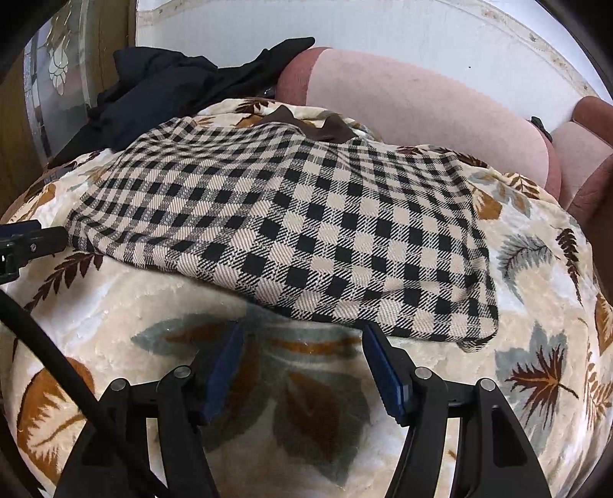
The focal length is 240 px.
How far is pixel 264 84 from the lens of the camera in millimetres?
447

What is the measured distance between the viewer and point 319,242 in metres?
0.158

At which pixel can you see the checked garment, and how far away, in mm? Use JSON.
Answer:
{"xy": [306, 229], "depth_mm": 161}

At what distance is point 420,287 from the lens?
14.6 cm

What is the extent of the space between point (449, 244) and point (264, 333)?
154mm

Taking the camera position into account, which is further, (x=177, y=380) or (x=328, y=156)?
(x=328, y=156)

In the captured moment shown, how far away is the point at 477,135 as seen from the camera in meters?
0.354

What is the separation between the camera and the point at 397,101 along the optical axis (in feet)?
1.258

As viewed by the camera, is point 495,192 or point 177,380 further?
point 495,192

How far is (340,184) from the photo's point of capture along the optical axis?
7.24 inches

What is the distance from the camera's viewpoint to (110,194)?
18.6 centimetres

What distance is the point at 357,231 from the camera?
0.165 meters

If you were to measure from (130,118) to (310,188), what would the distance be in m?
0.422

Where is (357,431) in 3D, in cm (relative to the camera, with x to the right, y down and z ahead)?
(2.8, 8.9, 9.7)

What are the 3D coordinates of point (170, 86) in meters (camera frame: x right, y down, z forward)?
(-0.269, -0.356, 0.316)

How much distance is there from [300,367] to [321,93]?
1.730 feet

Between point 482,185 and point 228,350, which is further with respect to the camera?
point 482,185

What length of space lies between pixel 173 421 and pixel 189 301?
0.334ft

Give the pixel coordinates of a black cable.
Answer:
(50, 360)
